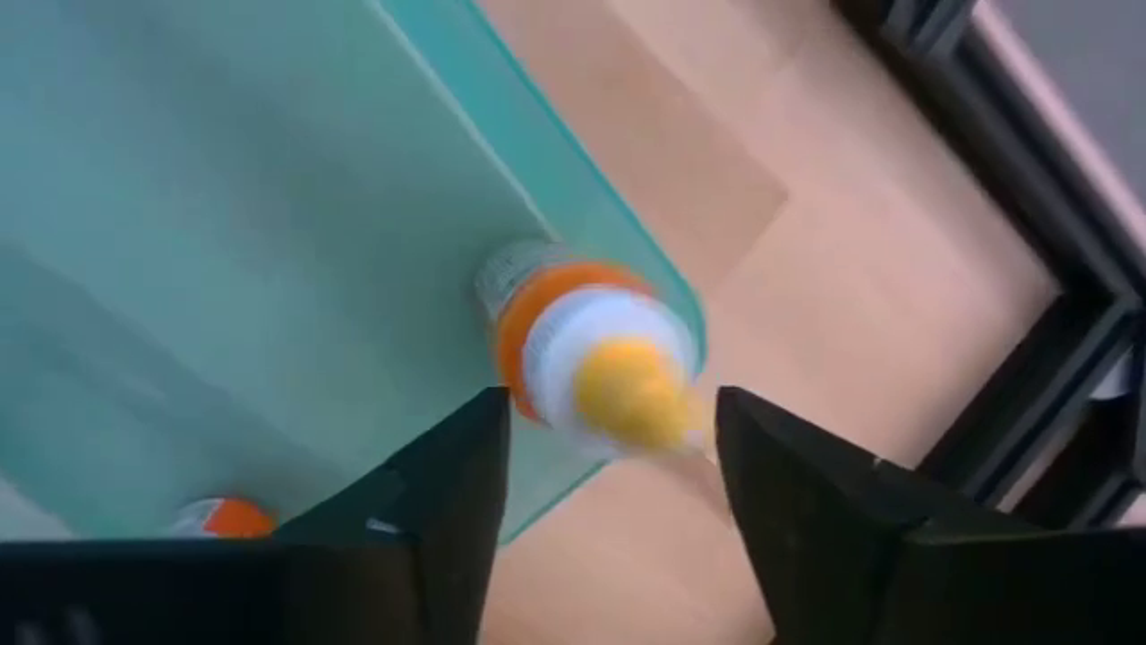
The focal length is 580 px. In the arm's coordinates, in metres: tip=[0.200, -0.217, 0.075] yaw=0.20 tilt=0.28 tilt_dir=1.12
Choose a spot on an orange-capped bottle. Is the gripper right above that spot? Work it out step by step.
Orange-capped bottle: pixel (582, 357)
Going straight down, the gripper lands at: (628, 420)
Gap right in the picture: about -0.011 m
Gap up in the picture: about 0.013 m
Picture right, in the arm's axes = (cos(yaw), sin(yaw)) = (cos(0.20), sin(0.20)) = (0.980, 0.199)
Picture up, in the arm's axes = (-sin(yaw), cos(yaw)) = (-0.199, 0.980)
Move = gap right * picture right + gap up * picture up = -0.011 * (0.980, 0.199) + 0.013 * (-0.199, 0.980) = (-0.013, 0.011) m
New position = tip + move = (0.200, -0.217) + (-0.013, 0.011) = (0.187, -0.206) m
Length of the move = sqrt((-0.013)^2 + 0.011^2) = 0.017 m
Lined up (within 0.02 m)? 0.017 < 0.02, so yes
